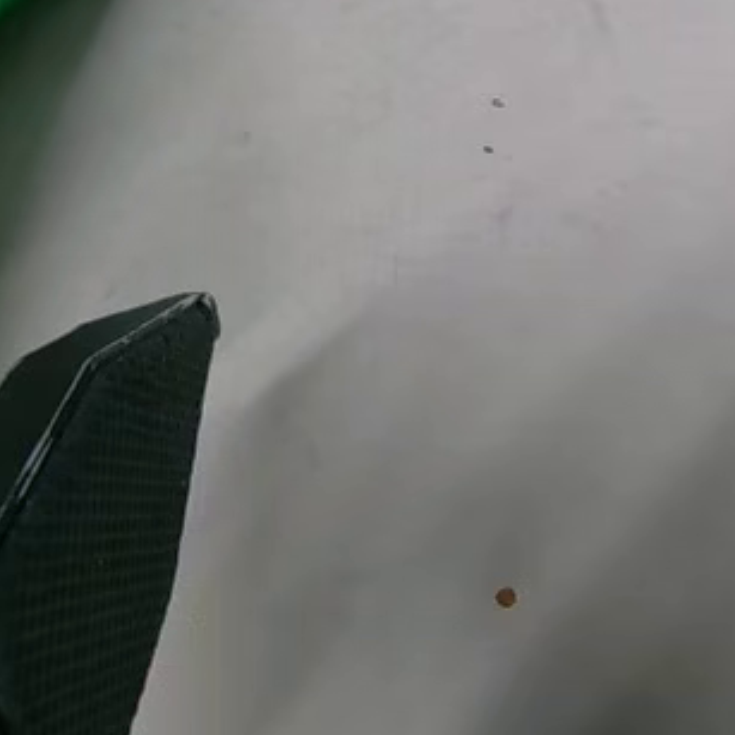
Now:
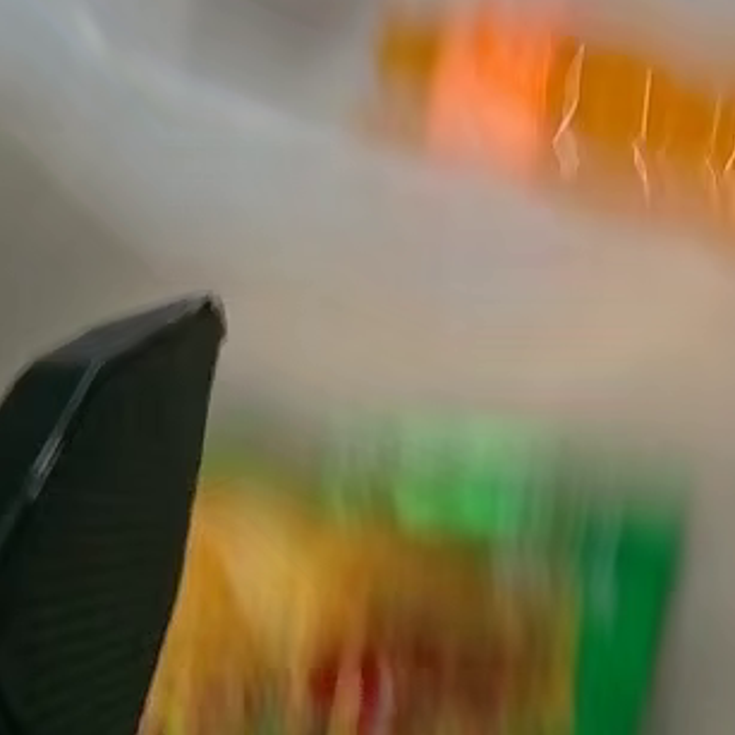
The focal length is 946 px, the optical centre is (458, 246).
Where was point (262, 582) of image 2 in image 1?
out of view
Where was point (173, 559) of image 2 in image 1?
on the gripper
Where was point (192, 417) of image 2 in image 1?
on the gripper
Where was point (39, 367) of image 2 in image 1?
on the gripper
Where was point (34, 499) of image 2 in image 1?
on the gripper
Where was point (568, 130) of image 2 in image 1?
out of view
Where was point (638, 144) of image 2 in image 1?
out of view
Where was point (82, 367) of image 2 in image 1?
on the gripper
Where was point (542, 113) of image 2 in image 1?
out of view
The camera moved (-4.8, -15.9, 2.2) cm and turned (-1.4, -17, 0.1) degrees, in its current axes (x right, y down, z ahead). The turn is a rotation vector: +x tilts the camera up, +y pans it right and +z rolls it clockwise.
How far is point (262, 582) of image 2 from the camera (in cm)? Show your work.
Same point in image 1: out of view, so can't triangulate
Depth ≈ 17.7 cm
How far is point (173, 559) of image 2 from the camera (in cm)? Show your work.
Same point in image 1: it moves with the camera, so can't triangulate
Depth ≈ 8.5 cm
